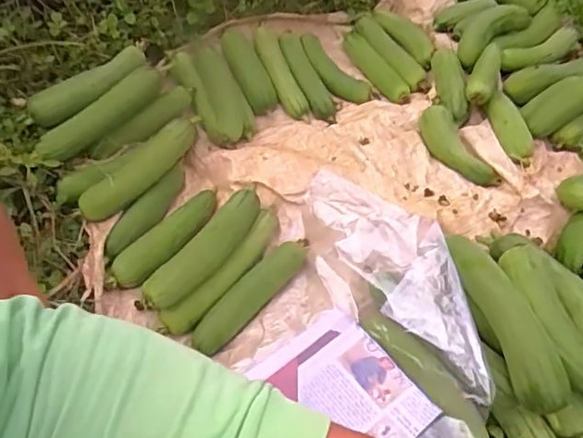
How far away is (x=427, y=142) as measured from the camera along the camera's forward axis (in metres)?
0.99

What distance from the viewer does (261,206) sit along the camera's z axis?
0.92 m

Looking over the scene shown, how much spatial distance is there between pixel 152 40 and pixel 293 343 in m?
0.66

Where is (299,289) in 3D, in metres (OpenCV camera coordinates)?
(0.012, 0.108, 0.838)

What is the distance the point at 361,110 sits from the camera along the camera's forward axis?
1.04 m

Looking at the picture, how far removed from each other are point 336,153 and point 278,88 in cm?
22.0

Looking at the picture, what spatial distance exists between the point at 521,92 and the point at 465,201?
0.28m

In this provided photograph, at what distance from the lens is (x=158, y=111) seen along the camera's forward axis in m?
1.01

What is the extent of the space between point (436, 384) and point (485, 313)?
110mm

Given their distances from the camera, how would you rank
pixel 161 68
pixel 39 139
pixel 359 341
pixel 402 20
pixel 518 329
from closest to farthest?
pixel 518 329, pixel 359 341, pixel 39 139, pixel 161 68, pixel 402 20

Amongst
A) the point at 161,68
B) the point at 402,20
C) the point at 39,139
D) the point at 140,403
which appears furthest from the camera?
the point at 402,20

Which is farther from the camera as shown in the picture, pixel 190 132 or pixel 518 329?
pixel 190 132

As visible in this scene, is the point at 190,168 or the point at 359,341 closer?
the point at 359,341

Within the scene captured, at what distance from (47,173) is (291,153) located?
421 millimetres

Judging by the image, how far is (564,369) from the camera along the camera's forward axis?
611 millimetres

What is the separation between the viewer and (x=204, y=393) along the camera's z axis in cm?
28.3

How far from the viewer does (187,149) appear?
993 mm

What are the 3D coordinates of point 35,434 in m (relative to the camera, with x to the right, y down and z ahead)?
(-0.130, 0.109, 0.271)

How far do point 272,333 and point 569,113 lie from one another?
2.057ft

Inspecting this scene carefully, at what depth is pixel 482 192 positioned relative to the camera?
3.043 ft

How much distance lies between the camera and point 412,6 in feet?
3.99

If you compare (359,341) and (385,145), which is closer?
(359,341)

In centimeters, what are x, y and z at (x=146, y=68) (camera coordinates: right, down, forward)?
(-27.5, -28.4, 103.8)
